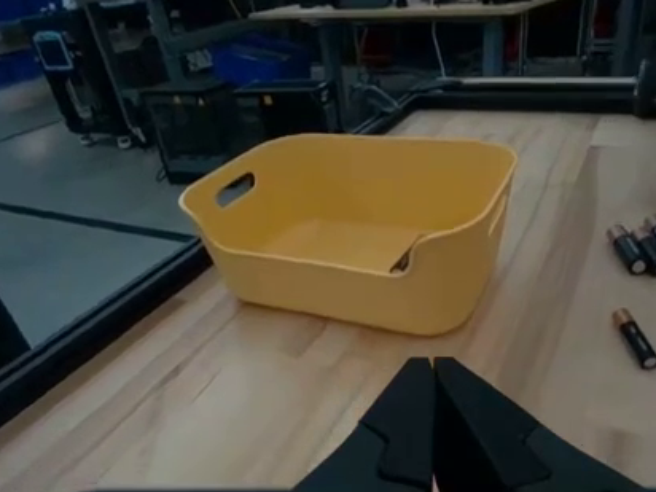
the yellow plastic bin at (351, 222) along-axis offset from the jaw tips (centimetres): 32.7
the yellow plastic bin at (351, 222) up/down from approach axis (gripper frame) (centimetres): down 3.7
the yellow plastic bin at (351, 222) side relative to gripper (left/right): left
